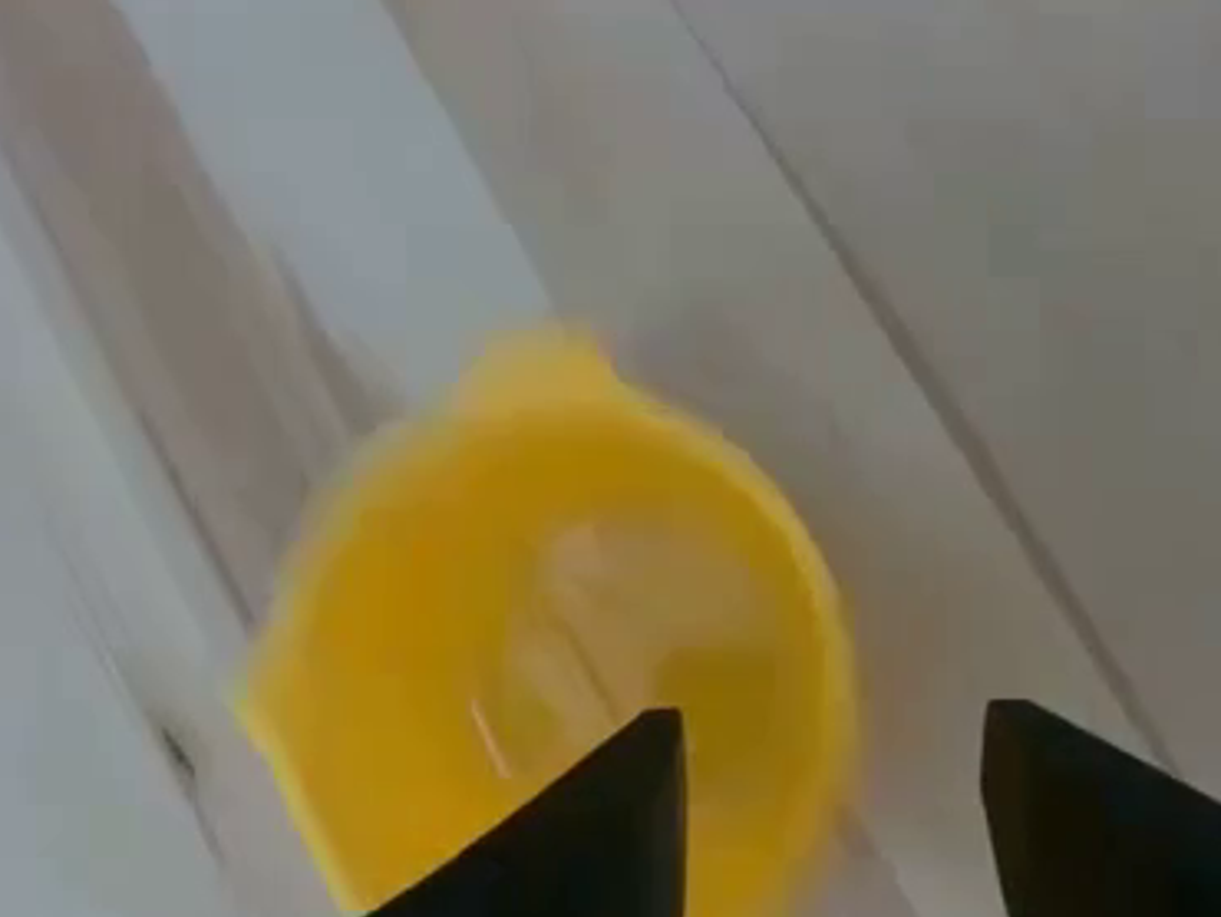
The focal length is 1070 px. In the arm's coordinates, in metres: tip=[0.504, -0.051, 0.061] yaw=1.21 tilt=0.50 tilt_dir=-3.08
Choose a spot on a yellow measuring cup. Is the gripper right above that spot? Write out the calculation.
Yellow measuring cup: at (559, 575)
Where the gripper would land: (883, 725)
Error right in the image ≈ -0.052 m
Error up in the image ≈ 0.024 m
Image right, in the arm's axes = (cos(yaw), sin(yaw)) = (cos(1.21), sin(1.21)) = (0.353, 0.936)
Image up, in the arm's axes = (-sin(yaw), cos(yaw)) = (-0.936, 0.353)
Move = error right × image right + error up × image up = -0.052 × (0.353, 0.936) + 0.024 × (-0.936, 0.353) = (-0.041, -0.040) m
Target = tip + move = (0.504, -0.051) + (-0.041, -0.040) = (0.463, -0.091) m
Length of the move = √((-0.041)² + (-0.040)²) = 0.057 m
Lined up (within 0.02 m)? 0.057 ≥ 0.02, so no
